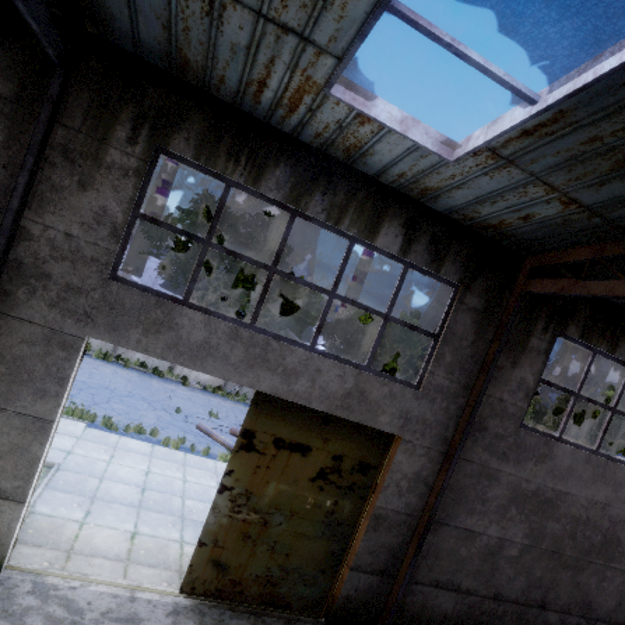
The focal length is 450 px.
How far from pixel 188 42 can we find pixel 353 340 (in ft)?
78.8

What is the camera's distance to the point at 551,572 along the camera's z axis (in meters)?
9.39

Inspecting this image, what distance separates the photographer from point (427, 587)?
28.2 ft

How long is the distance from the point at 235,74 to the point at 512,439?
806cm

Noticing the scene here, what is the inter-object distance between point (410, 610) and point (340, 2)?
9938 mm

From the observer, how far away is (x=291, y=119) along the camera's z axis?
677cm

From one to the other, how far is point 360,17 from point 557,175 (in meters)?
3.13

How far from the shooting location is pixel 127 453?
1251cm

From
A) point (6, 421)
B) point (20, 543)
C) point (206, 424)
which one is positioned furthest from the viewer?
point (206, 424)

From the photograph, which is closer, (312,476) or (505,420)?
(312,476)

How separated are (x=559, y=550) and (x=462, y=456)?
140 inches

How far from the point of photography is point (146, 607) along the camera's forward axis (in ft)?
22.9

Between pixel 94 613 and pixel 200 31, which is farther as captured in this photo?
pixel 94 613

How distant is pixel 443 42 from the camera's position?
4505mm

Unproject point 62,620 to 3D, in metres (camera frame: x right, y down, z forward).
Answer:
(-3.60, 4.45, 6.20)

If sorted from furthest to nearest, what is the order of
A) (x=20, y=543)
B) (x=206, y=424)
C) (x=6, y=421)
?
(x=206, y=424) → (x=20, y=543) → (x=6, y=421)

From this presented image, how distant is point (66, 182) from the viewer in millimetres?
6464

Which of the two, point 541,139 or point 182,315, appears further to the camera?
point 182,315

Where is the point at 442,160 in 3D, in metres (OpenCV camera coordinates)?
(1.82, -2.09, 6.37)

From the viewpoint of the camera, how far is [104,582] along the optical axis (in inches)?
283

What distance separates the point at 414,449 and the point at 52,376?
621 cm

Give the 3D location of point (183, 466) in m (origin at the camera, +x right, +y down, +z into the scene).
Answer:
(-3.81, 4.62, 13.04)

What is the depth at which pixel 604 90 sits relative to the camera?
168 inches
